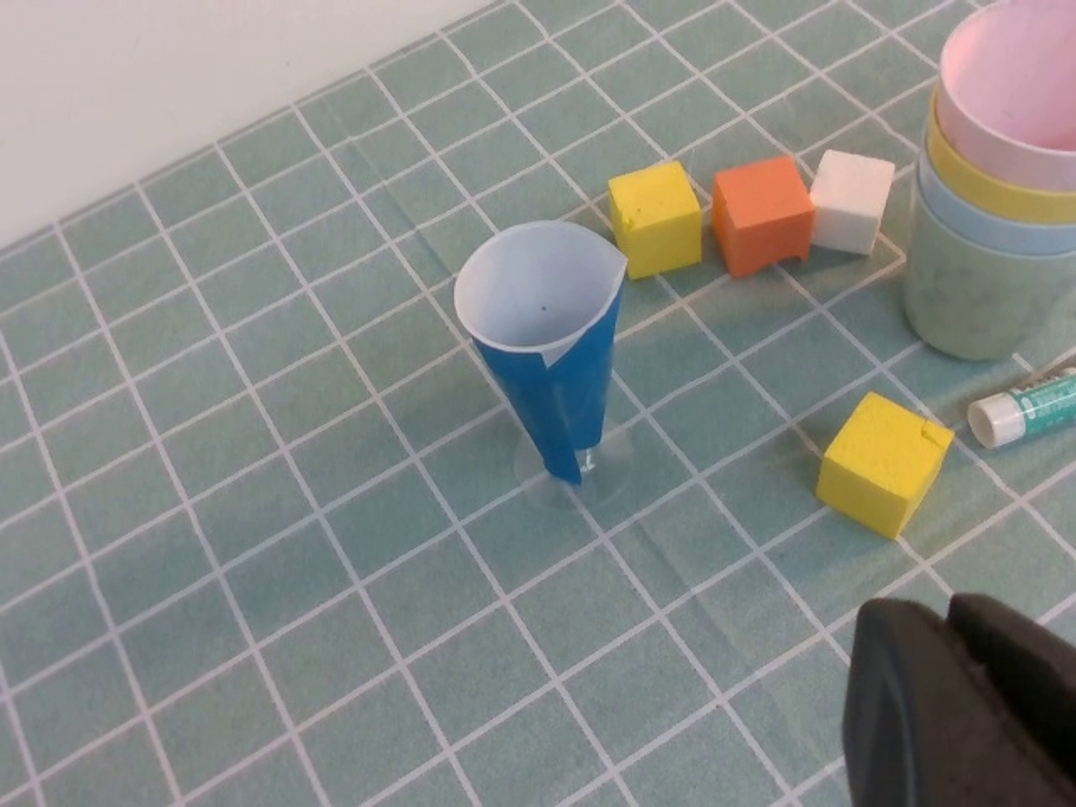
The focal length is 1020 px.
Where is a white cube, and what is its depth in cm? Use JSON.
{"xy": [849, 192], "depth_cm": 46.2}
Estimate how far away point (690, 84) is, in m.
0.553
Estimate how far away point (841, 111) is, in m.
0.528
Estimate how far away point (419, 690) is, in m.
0.397
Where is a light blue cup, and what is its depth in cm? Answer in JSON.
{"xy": [999, 234], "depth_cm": 36.4}
